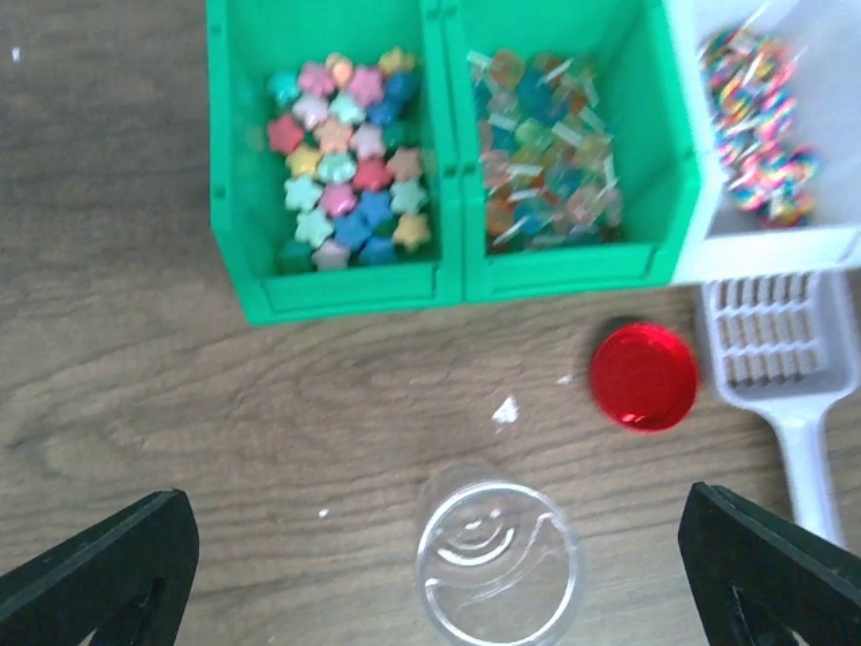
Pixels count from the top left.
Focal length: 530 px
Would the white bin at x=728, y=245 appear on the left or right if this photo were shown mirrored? Left.
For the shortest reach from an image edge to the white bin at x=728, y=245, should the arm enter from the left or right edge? Right.
